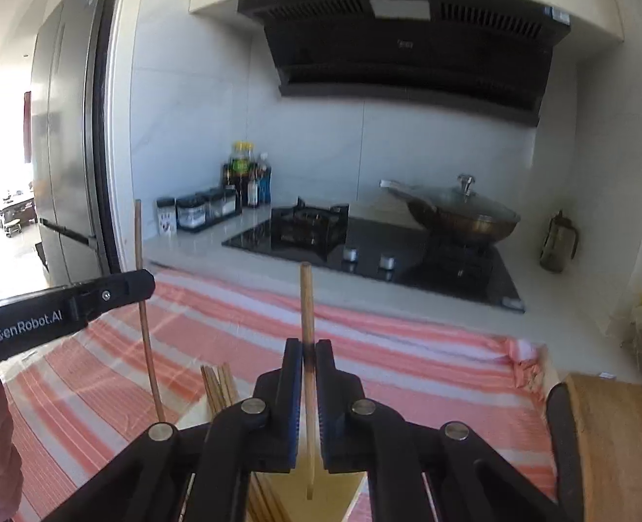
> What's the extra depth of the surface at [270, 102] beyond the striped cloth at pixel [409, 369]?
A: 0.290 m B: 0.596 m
B
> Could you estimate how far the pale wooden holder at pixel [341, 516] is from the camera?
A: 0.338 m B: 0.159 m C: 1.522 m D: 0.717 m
B
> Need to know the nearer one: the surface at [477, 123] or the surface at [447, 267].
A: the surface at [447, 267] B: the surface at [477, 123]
A
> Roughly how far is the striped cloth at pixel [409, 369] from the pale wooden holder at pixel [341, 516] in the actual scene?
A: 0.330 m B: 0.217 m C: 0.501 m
A
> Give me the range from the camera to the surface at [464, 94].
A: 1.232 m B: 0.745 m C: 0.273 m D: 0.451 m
B
